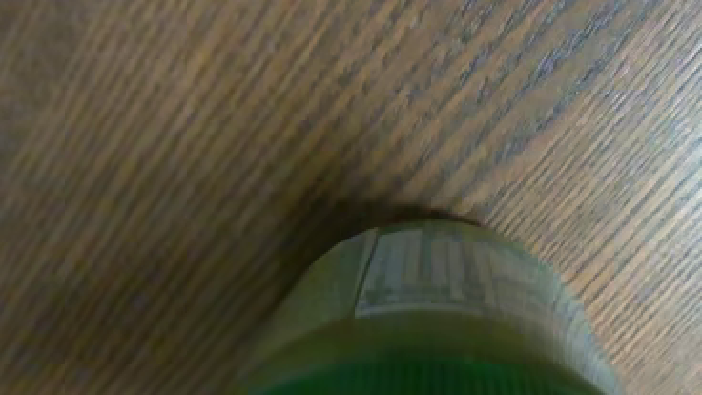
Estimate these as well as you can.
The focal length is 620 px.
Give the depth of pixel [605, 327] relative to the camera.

Pixel [605, 327] sits about 12.7 centimetres away.

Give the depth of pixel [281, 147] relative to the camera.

Pixel [281, 147] sits about 12.9 centimetres away.

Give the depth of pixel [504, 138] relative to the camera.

Pixel [504, 138] sits about 12.2 centimetres away.

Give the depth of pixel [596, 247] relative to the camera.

Pixel [596, 247] sits about 12.4 centimetres away.

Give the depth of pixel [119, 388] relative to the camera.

Pixel [119, 388] sits about 14.8 centimetres away.

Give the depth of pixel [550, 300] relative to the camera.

Pixel [550, 300] sits about 10.2 centimetres away.

